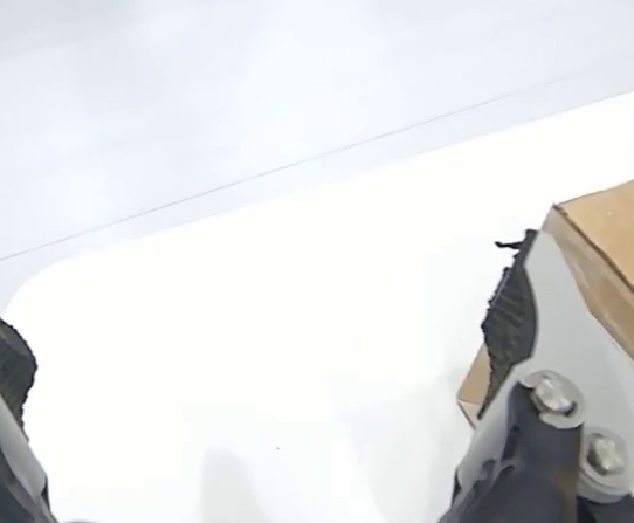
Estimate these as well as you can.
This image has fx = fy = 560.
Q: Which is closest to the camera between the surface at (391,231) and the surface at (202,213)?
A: surface at (391,231)
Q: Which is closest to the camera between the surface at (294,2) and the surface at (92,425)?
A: surface at (92,425)
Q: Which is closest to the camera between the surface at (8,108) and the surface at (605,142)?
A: surface at (605,142)
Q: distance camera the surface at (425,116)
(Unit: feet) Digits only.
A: 4.8
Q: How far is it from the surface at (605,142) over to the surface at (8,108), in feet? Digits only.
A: 5.0
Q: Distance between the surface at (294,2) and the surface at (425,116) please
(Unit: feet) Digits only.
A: 2.3
